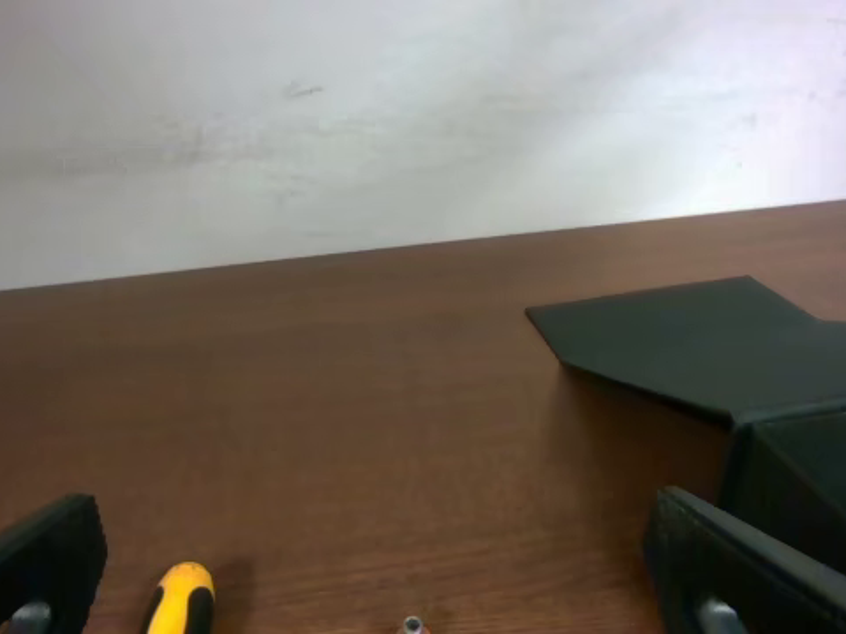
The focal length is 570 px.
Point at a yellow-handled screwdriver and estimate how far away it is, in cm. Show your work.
Pixel: (177, 589)
Edges: (154, 597), (214, 597)
Apparent size = 214 - 154 = 60 px
True size ≈ 2.5 cm
Distance from the camera = focal length · true size / apparent size = 570 · 2.5 / 60 = 23.8 cm
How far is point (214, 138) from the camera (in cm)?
57.1
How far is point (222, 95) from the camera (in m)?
0.55
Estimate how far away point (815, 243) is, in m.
0.56
